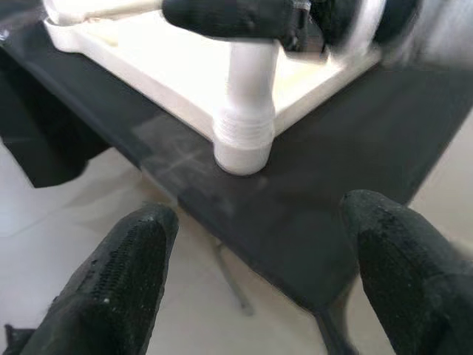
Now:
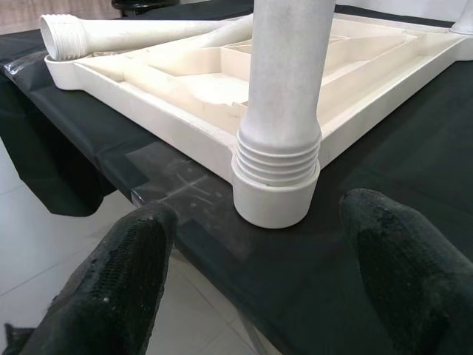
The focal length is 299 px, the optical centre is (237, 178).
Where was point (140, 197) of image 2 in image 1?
[148, 167]
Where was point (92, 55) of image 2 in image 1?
[89, 20]
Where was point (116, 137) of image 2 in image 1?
[120, 108]
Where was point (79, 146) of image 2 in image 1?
[85, 113]
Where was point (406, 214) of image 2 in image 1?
on the gripper
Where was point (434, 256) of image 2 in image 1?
on the gripper
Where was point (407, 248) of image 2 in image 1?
on the gripper
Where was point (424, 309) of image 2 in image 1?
on the gripper
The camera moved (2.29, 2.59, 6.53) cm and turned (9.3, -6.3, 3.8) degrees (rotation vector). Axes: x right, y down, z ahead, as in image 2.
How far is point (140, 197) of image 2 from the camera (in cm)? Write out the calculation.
Same point in image 1: (148, 167)
Lens distortion: small
Without the rotation = (148, 167) rotated by (-9.3, 6.3, -3.8) degrees = (183, 220)
Disparity in x = 183 - 140 = 43 px
Pixels from centre = 183 - 237 = -54 px
Depth = (focal length * move right - pixels from centre * move ahead) / disparity = (299 * 2.29 - (-54) * 6.53) / 43 = (684.71 - (-352.62)) / 43 = 1037.33 / 43 = 24.1 cm
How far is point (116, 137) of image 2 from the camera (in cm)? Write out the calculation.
Same point in image 1: (120, 108)
Lens distortion: small
Without the rotation = (120, 108) rotated by (-9.3, 6.3, -3.8) degrees = (156, 166)
Disparity in x = 156 - 116 = 40 px
Pixels from centre = 156 - 237 = -81 px
Depth = (focal length * move right - pixels from centre * move ahead) / disparity = (299 * 2.29 - (-81) * 6.53) / 40 = (684.71 - (-528.93)) / 40 = 1213.64 / 40 = 30.3 cm
